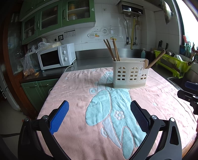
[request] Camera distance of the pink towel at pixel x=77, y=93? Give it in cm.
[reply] 36.0 centimetres
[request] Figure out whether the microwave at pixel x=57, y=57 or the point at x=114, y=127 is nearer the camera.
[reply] the point at x=114, y=127
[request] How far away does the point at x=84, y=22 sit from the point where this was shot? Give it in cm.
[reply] 61.6 centimetres
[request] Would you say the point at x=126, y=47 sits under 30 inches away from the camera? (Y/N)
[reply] N
